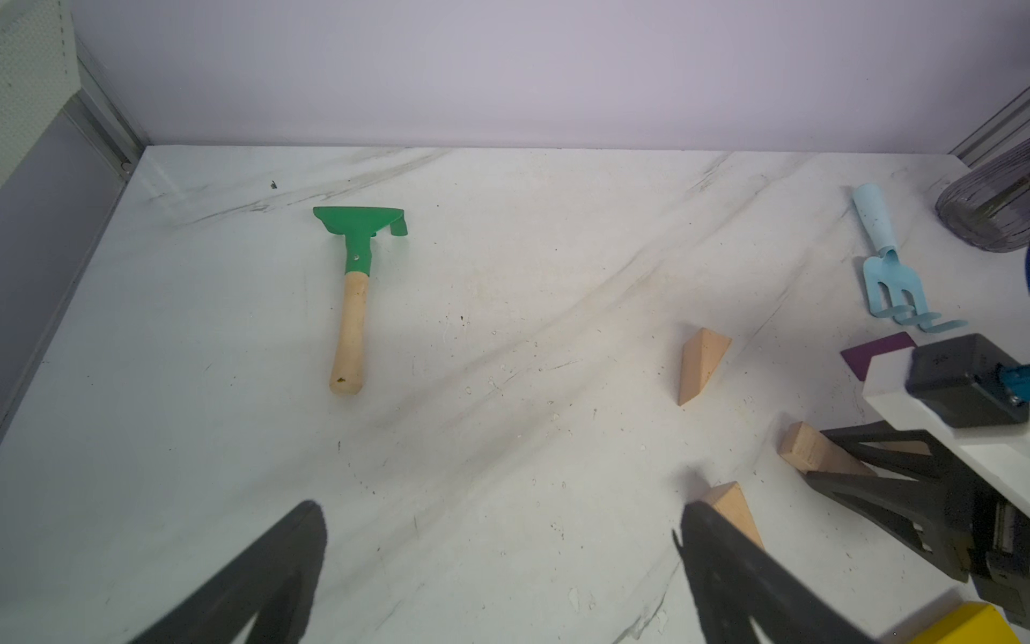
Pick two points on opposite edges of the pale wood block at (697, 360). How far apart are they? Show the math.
True span ≈ 5.4 cm
Edges: (679, 392), (714, 332)
Span in the image = √((714 − 679)² + (392 − 332)²) = 69 px
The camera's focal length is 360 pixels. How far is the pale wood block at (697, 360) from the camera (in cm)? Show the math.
Distance = focal length × true span ÷ span in the image = 360 × 5.4 ÷ 69 = 28.2 cm
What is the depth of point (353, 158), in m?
0.392
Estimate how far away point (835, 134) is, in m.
0.538
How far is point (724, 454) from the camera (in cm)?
28.0
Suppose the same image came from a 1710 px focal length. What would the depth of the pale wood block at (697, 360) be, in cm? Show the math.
Distance = focal length × true span ÷ span in the image = 1710 × 5.4 ÷ 69 = 133.8 cm
